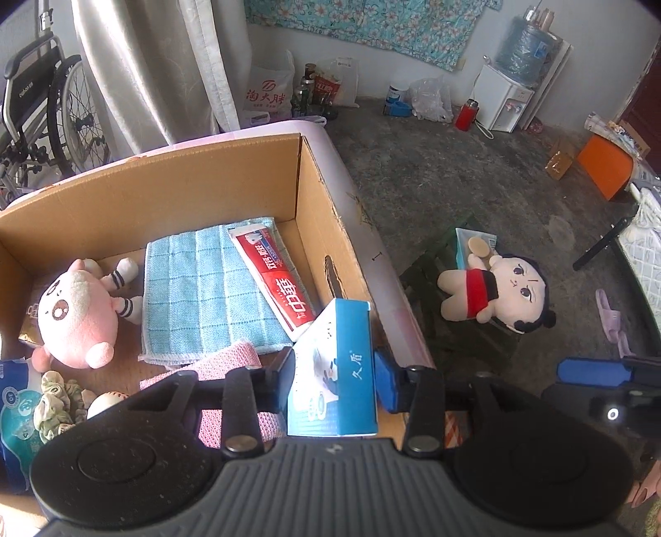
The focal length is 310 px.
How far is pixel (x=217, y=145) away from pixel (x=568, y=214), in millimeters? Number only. 1706
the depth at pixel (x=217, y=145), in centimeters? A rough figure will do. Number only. 24
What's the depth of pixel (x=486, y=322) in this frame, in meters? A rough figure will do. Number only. 0.51
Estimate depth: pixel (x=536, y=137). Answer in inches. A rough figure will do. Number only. 64
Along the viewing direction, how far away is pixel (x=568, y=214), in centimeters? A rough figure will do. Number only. 125
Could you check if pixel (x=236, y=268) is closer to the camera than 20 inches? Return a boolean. True
